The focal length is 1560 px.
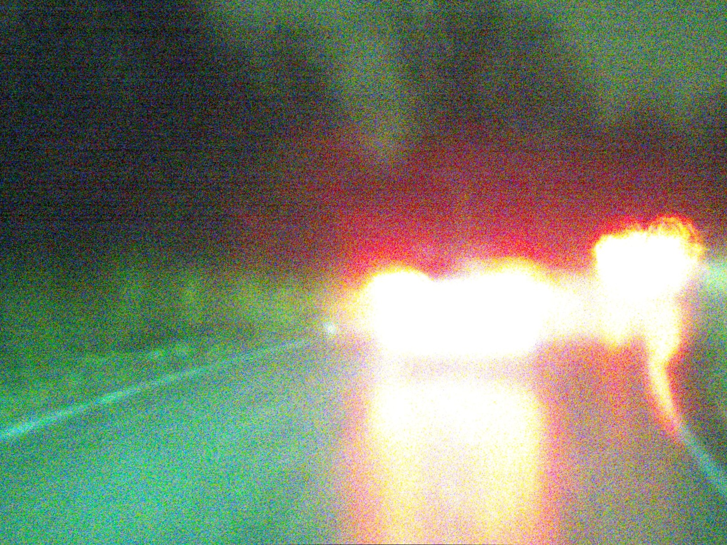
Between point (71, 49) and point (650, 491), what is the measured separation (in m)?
14.5

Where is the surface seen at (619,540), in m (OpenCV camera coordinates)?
(1.31, 1.36, 7.94)

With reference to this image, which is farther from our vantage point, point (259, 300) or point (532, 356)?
point (259, 300)

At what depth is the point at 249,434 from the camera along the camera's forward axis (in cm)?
1207

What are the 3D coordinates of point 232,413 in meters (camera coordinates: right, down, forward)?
(-1.16, 1.24, 13.80)

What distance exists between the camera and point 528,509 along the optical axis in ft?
28.6

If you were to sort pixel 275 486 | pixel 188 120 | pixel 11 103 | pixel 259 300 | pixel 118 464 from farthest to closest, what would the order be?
pixel 259 300 → pixel 188 120 → pixel 11 103 → pixel 118 464 → pixel 275 486

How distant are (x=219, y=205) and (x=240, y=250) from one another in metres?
1.10

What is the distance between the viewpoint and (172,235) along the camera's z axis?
3236 centimetres

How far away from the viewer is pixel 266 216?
34518mm

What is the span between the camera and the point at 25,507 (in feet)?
28.3

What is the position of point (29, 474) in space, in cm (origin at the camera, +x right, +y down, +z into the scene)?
(-210, 126, 982)

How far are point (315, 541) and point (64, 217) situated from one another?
69.6 ft

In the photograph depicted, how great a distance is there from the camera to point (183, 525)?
8151 millimetres

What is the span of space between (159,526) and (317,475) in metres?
2.05

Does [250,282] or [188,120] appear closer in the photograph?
[188,120]

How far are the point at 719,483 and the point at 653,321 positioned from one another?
2825cm

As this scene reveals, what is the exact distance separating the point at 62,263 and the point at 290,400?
49.2ft

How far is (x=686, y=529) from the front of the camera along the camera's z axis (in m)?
8.27

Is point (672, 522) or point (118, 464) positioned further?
point (118, 464)

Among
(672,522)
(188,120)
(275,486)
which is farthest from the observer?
(188,120)

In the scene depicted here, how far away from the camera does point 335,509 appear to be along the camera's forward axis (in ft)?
28.7

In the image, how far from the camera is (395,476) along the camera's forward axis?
9.74m
